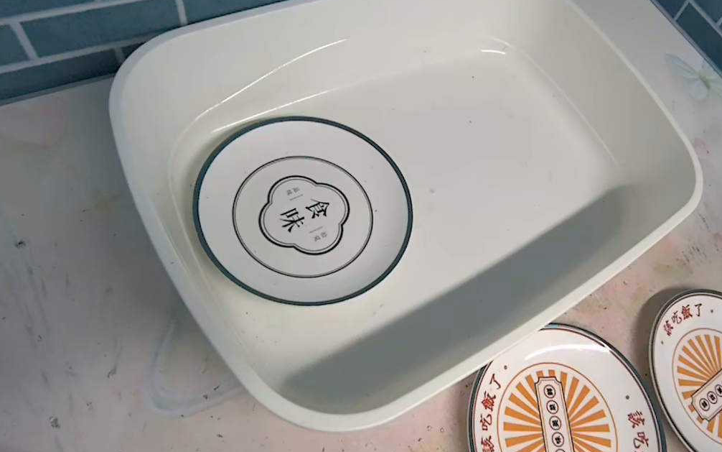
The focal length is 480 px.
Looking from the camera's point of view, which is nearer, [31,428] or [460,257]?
[31,428]

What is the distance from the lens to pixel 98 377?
378 millimetres

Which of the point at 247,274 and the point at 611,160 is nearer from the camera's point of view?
the point at 247,274

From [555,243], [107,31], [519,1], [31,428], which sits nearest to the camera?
[31,428]

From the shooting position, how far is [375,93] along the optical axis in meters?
0.528

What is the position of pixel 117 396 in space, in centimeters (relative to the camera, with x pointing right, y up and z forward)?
(-16.5, -11.3, 37.2)

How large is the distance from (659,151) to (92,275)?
521 millimetres

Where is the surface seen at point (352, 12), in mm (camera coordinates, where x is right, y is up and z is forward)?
(-3, 182, 477)

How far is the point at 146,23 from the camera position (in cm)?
51.3

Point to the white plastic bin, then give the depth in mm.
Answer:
[497,157], 510 mm

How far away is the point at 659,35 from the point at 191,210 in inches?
26.67

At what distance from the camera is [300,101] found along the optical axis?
502 millimetres

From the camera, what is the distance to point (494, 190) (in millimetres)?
488

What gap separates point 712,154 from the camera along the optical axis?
567 mm

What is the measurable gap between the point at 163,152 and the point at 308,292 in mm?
152

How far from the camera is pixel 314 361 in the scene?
1.277 ft

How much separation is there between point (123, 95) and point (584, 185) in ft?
1.398

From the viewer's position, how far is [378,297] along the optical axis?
0.418 m
